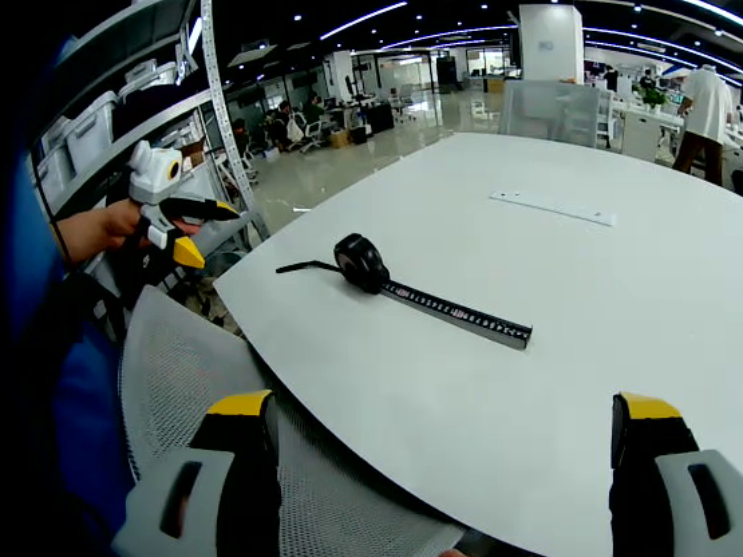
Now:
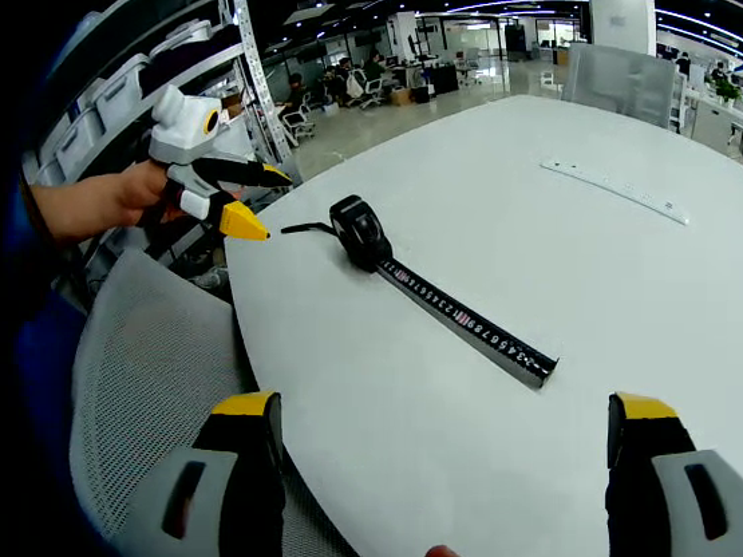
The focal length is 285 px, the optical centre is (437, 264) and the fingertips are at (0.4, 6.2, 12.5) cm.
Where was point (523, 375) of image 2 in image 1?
[511, 343]
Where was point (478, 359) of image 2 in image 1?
[474, 340]
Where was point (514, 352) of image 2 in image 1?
[501, 328]
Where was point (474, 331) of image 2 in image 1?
[469, 320]
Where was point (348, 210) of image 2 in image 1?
[354, 246]
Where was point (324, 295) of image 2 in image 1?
[335, 316]
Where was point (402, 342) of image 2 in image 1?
[412, 343]
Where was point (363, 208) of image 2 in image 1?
[366, 242]
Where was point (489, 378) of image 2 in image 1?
[487, 350]
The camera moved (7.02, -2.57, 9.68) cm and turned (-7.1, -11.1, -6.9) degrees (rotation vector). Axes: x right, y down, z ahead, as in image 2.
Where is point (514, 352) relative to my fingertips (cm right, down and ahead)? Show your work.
In image 1: (501, 328)
Lens distortion: small
Without the rotation = (501, 328) rotated by (7.1, 11.1, 6.9) degrees = (554, 305)
Disparity in y = 305 - 352 = -47 px
Pixels from centre = 305 - 264 = 41 px
Depth = (focal length · move down - pixels from centre · move ahead) / disparity = (285 · (-2.57) - 41 · 9.68) / (-47) = (-732.45 - 396.88) / (-47) = -1129.33 / (-47) = 24.0 cm
Right of the camera ≈ 6.9 cm
Down from the camera ≈ 7.9 cm
From the fingertips = (right, down, depth) - fingertips = (6.9, 7.9, 24.0) - (0.4, 6.2, 12.5) = (6.5, 1.7, 11.5) cm
If I closed now, would that point be between the fingertips? no
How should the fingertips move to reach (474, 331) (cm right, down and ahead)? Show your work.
In image 1: (469, 320)
Lens distortion: small
Without the rotation = (469, 320) rotated by (7.1, 11.1, 6.9) degrees = (521, 292)
Disparity in x = 521 - 474 = 47 px
Pixels from centre = 521 - 437 = 84 px
Depth = (focal length · move right - pixels from centre · move ahead) / disparity = (285 · 7.02 - 84 · 9.68) / 47 = (2000.7 - 813.12) / 47 = 1187.58 / 47 = 25.3 cm
Right of the camera ≈ 3.4 cm
Down from the camera ≈ 6.1 cm
From the fingertips = (right, down, depth) - fingertips = (3.4, 6.1, 25.3) - (0.4, 6.2, 12.5) = (3.0, -0.1, 12.8) cm
If I closed now, would that point be between the fingertips? no
